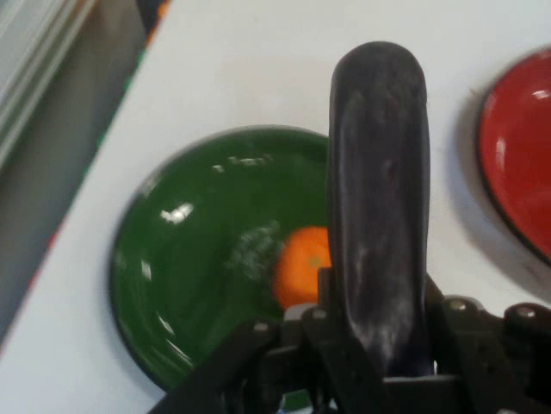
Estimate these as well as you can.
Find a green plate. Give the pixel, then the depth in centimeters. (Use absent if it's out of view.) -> [198, 259], 40.3cm
